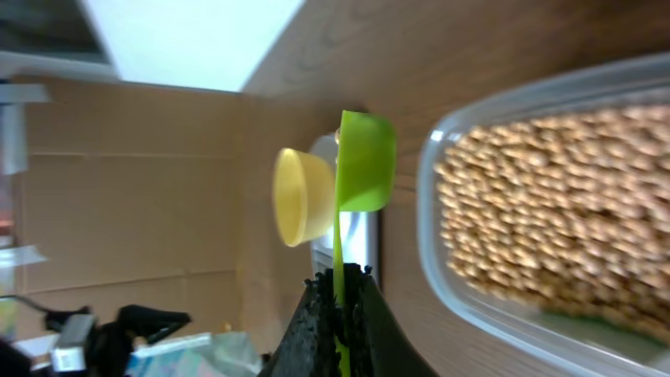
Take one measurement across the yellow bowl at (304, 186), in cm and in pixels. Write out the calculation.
Physical size ≈ 10.0 cm
Edge pixels: (304, 153), (304, 241)
Size in pixels = 241 − 153 = 88 px
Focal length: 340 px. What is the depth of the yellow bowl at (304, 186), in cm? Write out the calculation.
Depth = focal length × physical size / size in pixels = 340 × 10.0 / 88 = 38.6 cm
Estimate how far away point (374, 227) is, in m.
0.38
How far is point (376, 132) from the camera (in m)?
0.14
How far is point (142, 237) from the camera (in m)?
1.05
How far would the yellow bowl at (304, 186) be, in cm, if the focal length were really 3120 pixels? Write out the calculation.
Depth = focal length × physical size / size in pixels = 3120 × 10.0 / 88 = 354.5 cm
